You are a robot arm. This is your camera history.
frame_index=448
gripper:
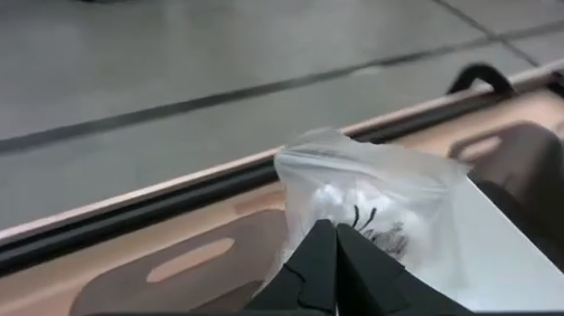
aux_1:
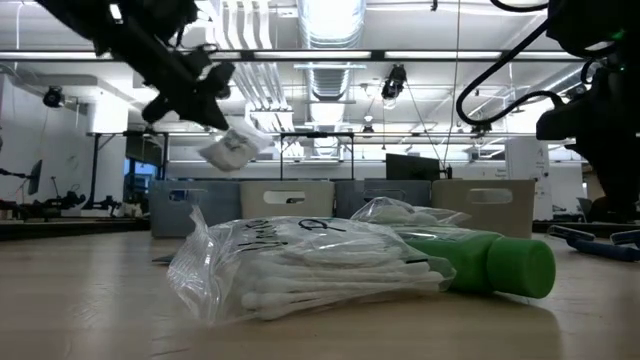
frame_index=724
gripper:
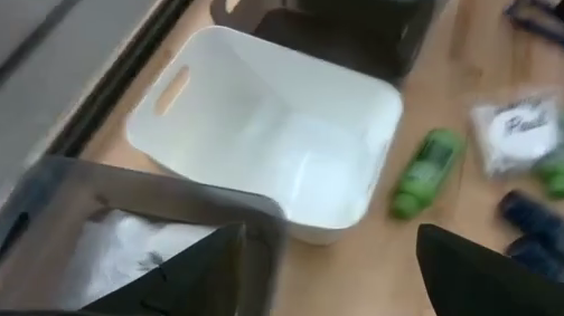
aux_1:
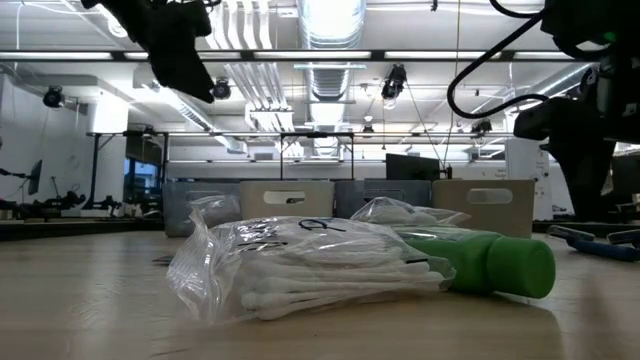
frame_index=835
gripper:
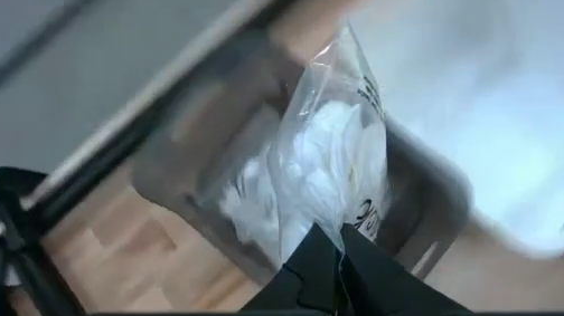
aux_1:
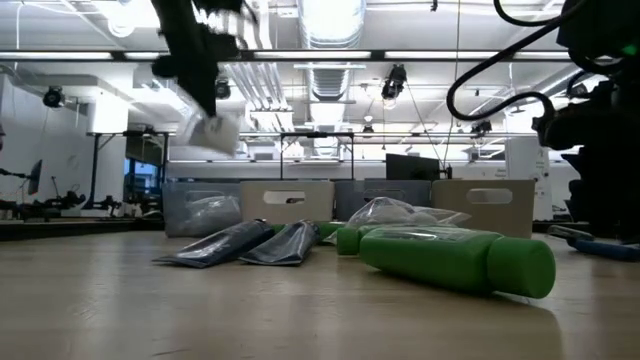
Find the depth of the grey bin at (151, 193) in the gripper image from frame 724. approximately 0.9 ft
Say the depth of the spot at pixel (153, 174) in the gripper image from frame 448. approximately 4.8 ft
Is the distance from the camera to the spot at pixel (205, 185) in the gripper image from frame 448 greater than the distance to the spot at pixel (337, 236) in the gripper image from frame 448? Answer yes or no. yes
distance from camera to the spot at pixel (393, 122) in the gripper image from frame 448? approximately 1.5 ft
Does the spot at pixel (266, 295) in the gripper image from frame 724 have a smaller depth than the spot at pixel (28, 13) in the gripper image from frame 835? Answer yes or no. yes
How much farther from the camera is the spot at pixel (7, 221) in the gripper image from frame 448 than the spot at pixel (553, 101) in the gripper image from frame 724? 3.0 ft
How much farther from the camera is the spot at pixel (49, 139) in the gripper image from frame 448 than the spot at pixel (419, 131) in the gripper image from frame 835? 4.1 ft
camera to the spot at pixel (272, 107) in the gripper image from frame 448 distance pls approximately 6.2 ft
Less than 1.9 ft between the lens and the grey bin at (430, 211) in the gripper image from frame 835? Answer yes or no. yes
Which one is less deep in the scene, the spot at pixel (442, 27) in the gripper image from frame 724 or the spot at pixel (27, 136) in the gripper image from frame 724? the spot at pixel (442, 27) in the gripper image from frame 724
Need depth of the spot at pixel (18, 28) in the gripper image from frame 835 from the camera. approximately 5.0 ft
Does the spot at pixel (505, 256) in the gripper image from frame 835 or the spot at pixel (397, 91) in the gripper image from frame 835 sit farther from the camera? the spot at pixel (397, 91) in the gripper image from frame 835
